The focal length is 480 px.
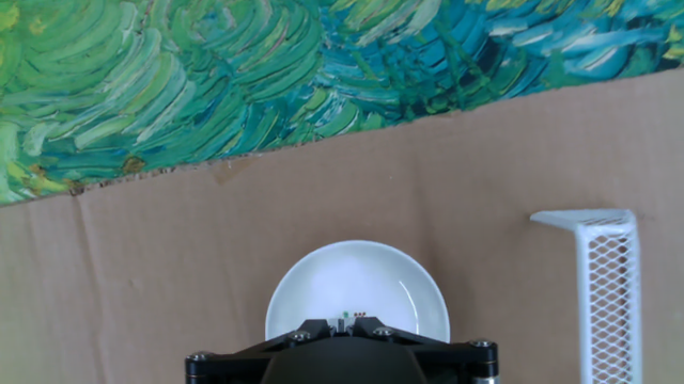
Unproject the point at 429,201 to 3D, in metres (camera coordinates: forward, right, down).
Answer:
(0.288, 0.049, 0.001)

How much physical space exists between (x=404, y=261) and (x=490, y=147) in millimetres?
86

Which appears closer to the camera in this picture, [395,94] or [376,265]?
[376,265]

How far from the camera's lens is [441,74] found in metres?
0.29

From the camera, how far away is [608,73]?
0.940 feet

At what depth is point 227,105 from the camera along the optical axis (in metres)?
0.29

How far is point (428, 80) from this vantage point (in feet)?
0.95

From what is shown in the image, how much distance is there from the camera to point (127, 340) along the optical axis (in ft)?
0.96

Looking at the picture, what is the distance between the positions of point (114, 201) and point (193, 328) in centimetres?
9.0

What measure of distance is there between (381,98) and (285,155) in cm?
6.7

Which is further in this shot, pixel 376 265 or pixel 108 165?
pixel 108 165

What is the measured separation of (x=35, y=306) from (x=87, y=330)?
0.03 meters

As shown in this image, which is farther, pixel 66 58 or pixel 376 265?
pixel 66 58

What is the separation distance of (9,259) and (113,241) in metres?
0.07

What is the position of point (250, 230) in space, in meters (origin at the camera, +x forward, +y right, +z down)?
(0.290, -0.058, 0.019)

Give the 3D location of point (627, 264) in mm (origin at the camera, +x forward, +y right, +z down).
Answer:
(281, 163, 38)

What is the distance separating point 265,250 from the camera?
0.29 m

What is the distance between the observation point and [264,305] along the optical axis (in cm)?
29.2

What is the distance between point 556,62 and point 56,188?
0.31 m

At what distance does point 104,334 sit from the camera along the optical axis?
294 mm

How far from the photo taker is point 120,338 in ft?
0.96
